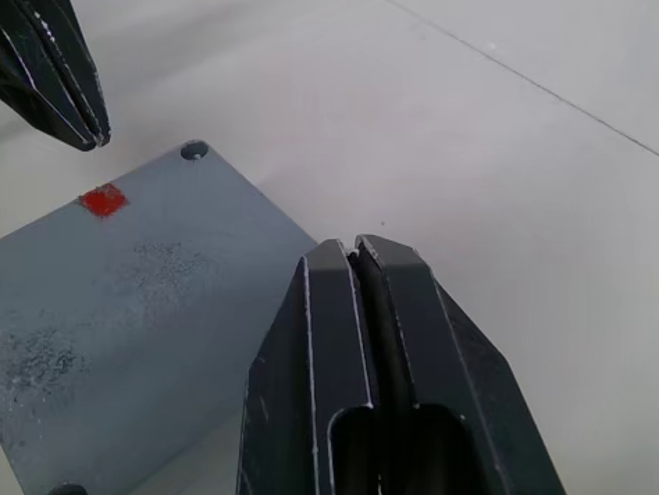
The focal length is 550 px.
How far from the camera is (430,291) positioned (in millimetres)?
75

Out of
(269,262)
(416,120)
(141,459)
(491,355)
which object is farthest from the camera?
(416,120)

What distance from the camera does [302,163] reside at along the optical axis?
0.220m

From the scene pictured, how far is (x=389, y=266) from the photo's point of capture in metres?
0.081

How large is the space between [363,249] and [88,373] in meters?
0.059

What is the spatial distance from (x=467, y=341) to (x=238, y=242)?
69 mm

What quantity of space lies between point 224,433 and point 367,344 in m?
0.047

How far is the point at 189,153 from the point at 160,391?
67 millimetres

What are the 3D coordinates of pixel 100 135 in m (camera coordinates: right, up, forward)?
(-0.055, 0.027, 0.128)

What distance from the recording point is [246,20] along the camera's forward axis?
296mm

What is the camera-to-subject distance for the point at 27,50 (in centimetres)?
11.9

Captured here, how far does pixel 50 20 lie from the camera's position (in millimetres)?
123

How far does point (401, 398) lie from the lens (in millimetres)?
63

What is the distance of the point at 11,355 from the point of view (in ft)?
0.346

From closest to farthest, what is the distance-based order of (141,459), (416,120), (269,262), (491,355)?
(491,355), (141,459), (269,262), (416,120)

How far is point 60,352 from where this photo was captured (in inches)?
4.19

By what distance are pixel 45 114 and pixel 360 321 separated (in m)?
0.098

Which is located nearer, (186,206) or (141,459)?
(141,459)

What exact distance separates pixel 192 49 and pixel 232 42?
2.1 centimetres

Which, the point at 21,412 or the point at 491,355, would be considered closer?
the point at 491,355

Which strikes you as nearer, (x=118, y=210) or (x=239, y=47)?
(x=118, y=210)

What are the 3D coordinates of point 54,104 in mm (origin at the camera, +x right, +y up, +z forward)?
(-64, 33, 121)

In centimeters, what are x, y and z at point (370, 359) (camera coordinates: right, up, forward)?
(0.5, -1.3, 6.5)
